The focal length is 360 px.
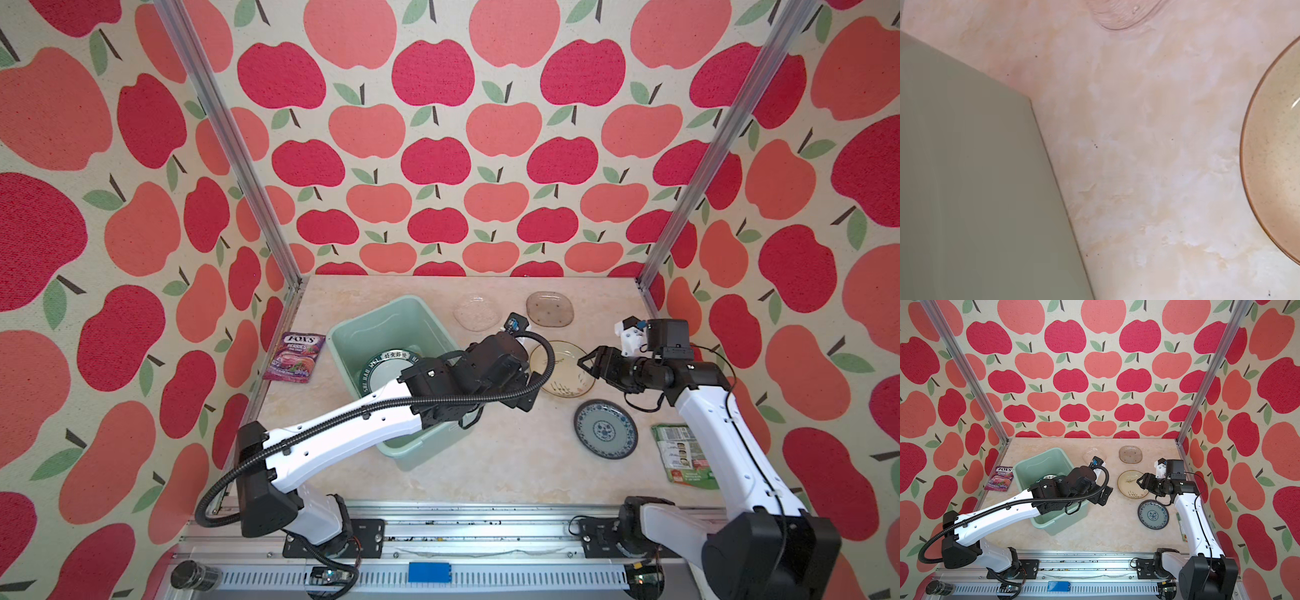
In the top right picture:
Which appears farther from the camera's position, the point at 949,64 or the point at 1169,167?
the point at 949,64

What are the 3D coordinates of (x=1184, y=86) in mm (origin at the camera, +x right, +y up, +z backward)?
(84, 58, -350)

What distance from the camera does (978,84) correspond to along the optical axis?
0.443m

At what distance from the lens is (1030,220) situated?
0.371 m

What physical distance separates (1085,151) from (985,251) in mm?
156

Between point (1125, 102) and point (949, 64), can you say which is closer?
point (1125, 102)

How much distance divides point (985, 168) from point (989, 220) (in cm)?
5.4

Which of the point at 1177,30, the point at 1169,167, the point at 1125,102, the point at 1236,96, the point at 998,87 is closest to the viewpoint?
the point at 1236,96

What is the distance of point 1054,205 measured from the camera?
1.362ft

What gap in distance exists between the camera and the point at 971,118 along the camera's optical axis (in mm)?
397

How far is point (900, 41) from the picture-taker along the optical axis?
0.387 metres

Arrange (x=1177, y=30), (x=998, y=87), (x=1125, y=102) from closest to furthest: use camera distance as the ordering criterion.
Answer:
(x=1177, y=30) < (x=1125, y=102) < (x=998, y=87)

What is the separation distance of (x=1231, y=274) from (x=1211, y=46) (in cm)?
19.8

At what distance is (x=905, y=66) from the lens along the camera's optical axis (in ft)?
1.216

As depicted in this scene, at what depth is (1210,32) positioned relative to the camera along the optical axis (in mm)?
343

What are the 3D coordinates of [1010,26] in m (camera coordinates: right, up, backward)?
(-0.113, 0.156, -0.573)

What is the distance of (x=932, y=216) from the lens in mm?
292

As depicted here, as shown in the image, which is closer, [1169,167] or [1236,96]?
[1236,96]

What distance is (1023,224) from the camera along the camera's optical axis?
1.177ft

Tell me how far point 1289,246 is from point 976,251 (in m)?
0.236

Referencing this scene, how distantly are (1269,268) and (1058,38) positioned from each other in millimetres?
367

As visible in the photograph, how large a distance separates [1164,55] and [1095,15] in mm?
120

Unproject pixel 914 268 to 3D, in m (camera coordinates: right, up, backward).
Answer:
(-0.111, -0.071, -0.257)
